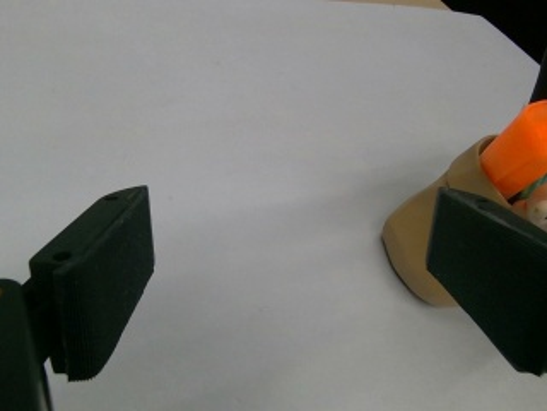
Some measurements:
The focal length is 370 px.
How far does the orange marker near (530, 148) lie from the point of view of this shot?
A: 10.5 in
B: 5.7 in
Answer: B
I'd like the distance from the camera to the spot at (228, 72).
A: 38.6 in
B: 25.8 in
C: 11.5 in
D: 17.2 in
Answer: C
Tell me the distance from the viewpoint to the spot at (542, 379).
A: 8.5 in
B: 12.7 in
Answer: A
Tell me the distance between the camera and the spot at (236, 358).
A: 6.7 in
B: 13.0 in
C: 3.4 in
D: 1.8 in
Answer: A
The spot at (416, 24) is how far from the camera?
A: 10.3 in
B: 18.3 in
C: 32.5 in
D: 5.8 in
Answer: B
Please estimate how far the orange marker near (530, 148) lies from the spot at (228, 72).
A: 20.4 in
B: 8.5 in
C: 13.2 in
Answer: B
